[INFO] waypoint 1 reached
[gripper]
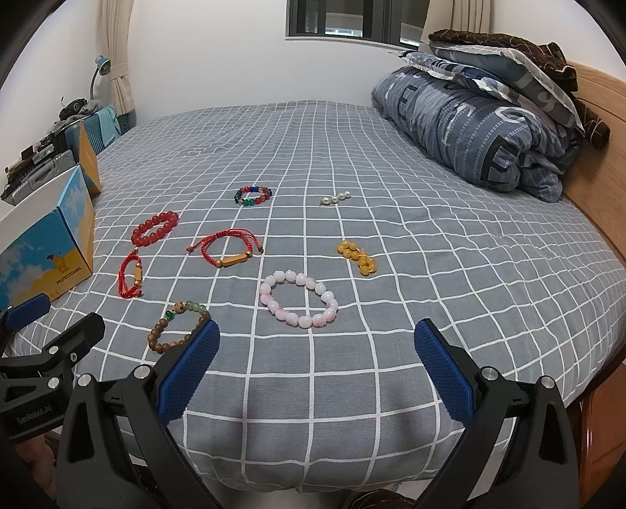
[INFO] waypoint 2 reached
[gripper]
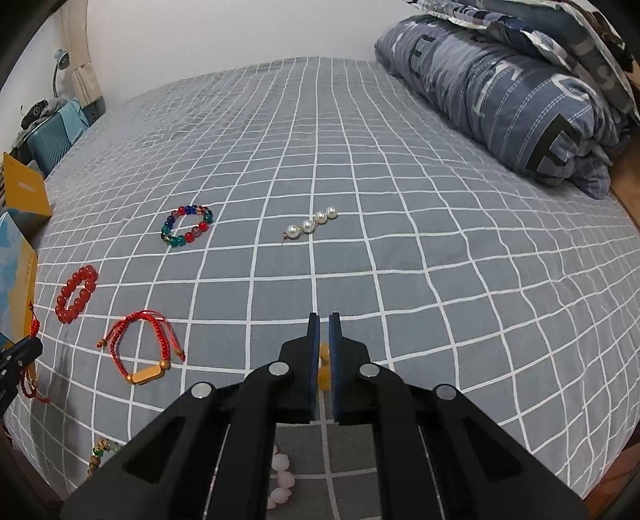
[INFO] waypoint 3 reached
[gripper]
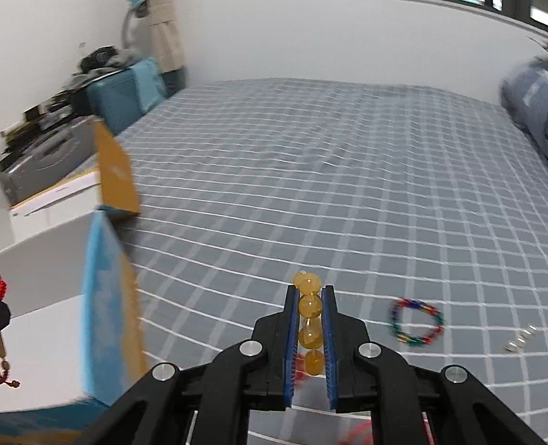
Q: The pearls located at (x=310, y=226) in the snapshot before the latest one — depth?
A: About 8.8 inches.
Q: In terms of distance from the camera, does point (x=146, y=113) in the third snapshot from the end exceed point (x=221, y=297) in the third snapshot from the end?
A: Yes.
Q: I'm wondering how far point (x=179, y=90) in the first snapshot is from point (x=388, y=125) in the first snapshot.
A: About 44.7 inches.
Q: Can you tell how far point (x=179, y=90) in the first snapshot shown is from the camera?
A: About 36.9 inches.
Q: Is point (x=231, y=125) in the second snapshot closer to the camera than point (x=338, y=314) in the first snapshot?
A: No.
